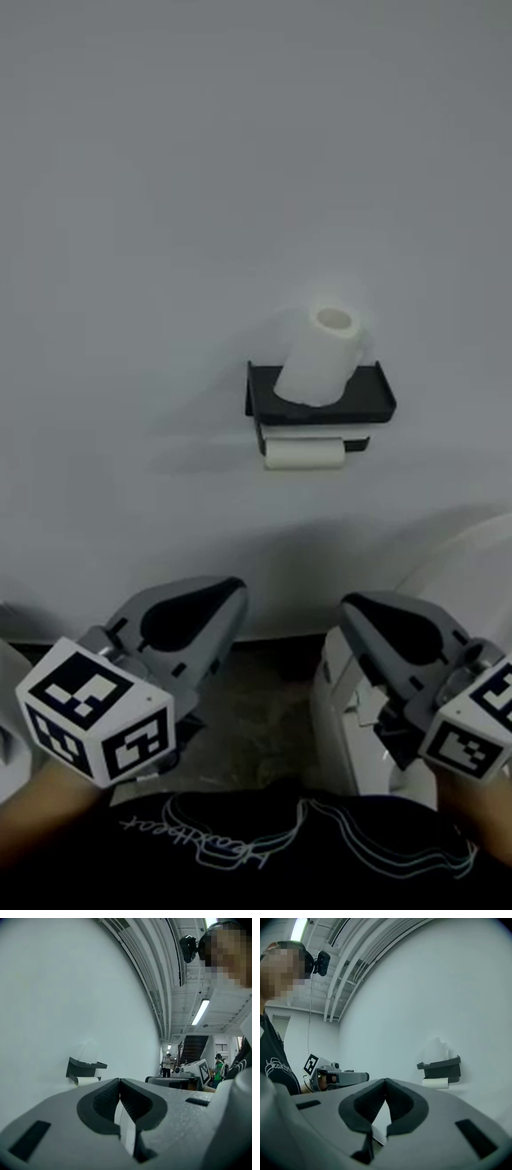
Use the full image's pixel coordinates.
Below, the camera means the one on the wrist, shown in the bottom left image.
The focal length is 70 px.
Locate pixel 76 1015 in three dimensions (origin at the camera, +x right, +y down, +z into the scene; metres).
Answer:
(-0.234, -0.140, 0.295)

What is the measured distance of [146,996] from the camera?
4.911 ft

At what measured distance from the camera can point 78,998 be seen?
29.4 cm

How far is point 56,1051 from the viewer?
0.228 m

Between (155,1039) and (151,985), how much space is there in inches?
64.25

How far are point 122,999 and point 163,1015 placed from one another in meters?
1.765

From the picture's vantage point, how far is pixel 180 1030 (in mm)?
3208

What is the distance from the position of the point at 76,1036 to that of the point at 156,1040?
259.7 centimetres

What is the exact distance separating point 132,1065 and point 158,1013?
6.272 ft

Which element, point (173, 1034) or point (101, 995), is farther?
point (173, 1034)

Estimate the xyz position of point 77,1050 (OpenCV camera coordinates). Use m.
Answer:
(-0.231, 0.030, 0.311)

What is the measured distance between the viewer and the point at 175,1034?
3348 millimetres

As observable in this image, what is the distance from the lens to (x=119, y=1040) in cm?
61.6

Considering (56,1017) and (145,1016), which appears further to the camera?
(145,1016)

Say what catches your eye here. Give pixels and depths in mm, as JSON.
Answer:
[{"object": "holder", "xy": [85, 1066], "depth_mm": 257}]

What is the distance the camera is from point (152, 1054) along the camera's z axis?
1.987 meters

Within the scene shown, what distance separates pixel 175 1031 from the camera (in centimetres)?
337.1

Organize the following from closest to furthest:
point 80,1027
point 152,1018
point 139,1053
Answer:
1. point 80,1027
2. point 139,1053
3. point 152,1018
